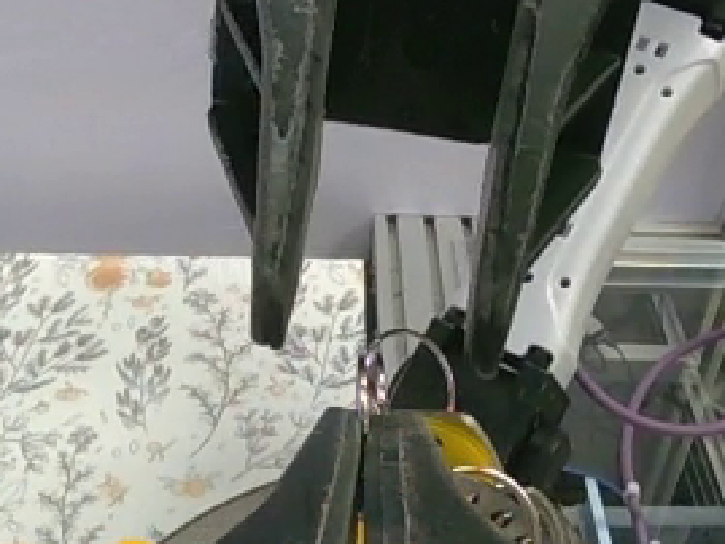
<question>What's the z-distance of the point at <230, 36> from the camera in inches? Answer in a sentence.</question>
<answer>It's roughly 8.1 inches from the lens.</answer>
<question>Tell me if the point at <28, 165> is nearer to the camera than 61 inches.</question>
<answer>yes</answer>
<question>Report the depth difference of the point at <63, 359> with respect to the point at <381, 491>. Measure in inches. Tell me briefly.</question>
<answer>Looks like 23.5 inches.</answer>
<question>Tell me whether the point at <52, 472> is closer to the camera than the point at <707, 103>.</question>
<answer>no</answer>
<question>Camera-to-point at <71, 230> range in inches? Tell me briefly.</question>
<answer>Depth: 33.1 inches.</answer>
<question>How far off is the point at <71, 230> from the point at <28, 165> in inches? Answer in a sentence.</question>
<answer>The distance is about 2.5 inches.</answer>
